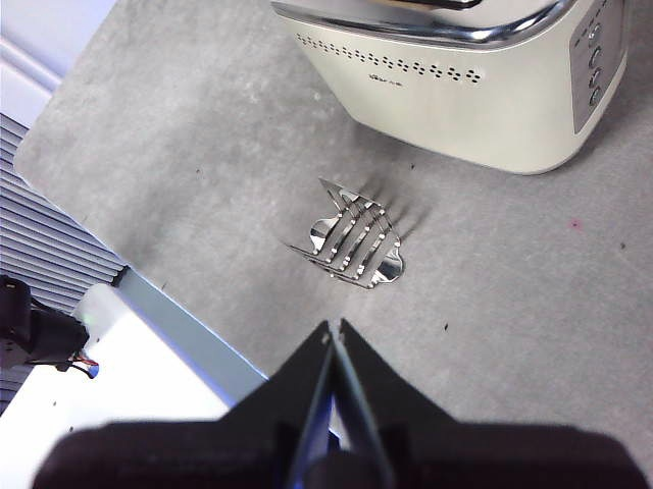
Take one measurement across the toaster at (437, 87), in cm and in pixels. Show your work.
True size ≈ 24.0 cm
Opposite edges: (330, 87), (616, 87)
Apparent size = 616 - 330 = 286 px
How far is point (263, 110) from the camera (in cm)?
59.7
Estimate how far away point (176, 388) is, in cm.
50.4
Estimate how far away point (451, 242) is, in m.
0.42
